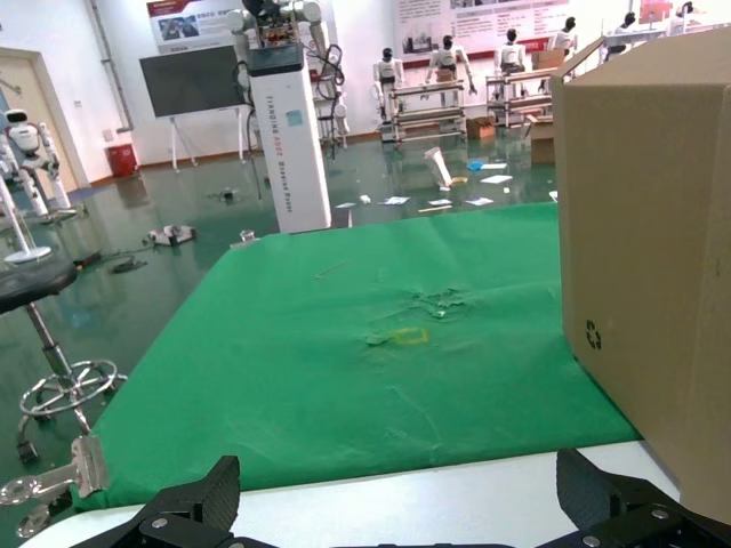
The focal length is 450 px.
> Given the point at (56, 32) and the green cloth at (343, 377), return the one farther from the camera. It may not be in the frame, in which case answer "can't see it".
That's the point at (56, 32).
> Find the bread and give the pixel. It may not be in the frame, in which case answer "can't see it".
can't see it
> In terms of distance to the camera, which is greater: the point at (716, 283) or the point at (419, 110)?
Farther: the point at (419, 110)
